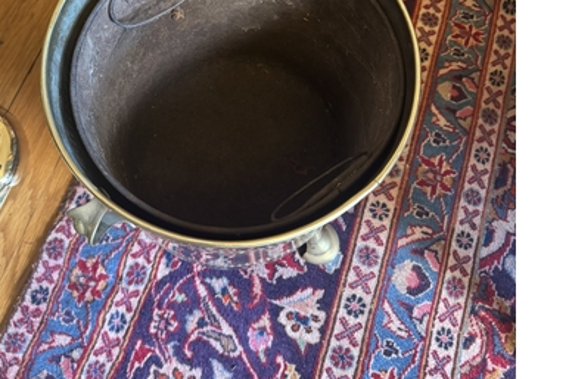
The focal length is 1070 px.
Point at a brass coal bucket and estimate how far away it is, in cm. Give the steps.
Location: (230, 83)
Edge pixels: (44, 103), (419, 65)
Size in the image = √((419 - 44)² + (103 - 65)²) = 377 px
Actual size ≈ 32.7 cm
Depth = focal length × actual size / size in the image = 1070 × 32.7 / 377 = 92.8 cm
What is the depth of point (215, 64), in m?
1.001
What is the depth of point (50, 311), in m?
0.994
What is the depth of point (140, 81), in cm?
96.7
